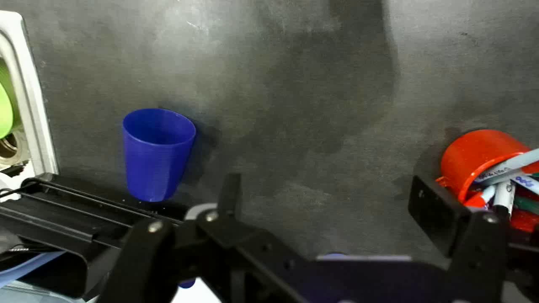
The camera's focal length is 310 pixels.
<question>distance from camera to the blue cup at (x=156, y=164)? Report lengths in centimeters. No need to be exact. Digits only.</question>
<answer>37</answer>
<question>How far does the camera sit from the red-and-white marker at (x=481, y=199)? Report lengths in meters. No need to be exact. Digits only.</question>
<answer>0.29</answer>
